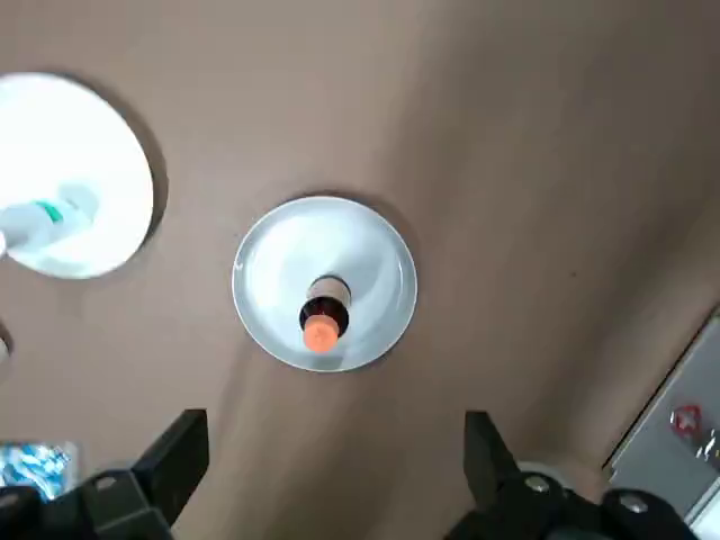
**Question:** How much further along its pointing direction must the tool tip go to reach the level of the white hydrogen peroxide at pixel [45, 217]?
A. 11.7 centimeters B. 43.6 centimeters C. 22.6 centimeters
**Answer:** C. 22.6 centimeters

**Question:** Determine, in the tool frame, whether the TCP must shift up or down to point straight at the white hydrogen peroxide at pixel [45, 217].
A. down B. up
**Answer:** B. up

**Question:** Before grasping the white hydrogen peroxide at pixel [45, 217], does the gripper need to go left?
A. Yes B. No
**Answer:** A. Yes

